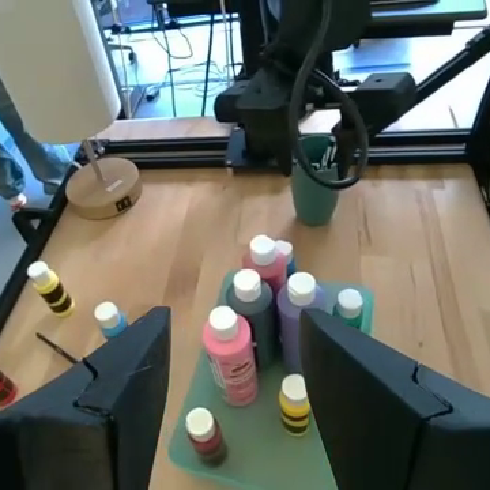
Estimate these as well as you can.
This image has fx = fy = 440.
If the purple bottle at pixel (302, 294) were nudged slightly leftward in the image, would it get farther sideways from the pink bottle at pixel (226, 338)? -> No.
To slide the pink bottle at pixel (226, 338) horizontally in the image until it touches the purple bottle at pixel (302, 294), which way does the pink bottle at pixel (226, 338) move, right or left? -> Right.
